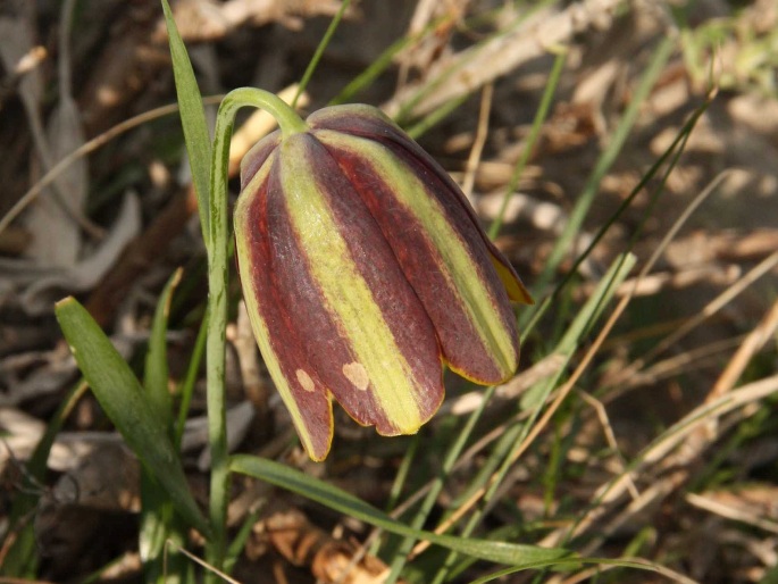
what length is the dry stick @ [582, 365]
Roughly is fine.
56 millimeters
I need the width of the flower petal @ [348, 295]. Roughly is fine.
11 millimeters
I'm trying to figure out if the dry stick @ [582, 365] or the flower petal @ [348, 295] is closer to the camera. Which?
the flower petal
